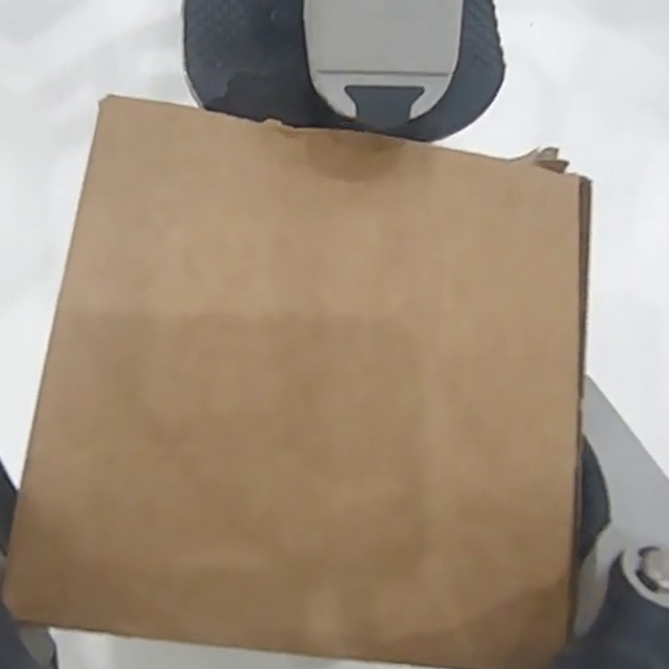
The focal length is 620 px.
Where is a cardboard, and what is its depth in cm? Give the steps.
Pixel: (307, 409)
Edges: (47, 356), (578, 425)
Size in the image = √((578 − 47)² + (425 − 356)²) = 535 px
Real size ≈ 7.9 cm
Distance from the camera = focal length × real size / size in the image = 620 × 7.9 / 535 = 9.2 cm
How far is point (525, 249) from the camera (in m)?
0.098
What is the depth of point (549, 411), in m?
0.093
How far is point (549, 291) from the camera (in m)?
0.097
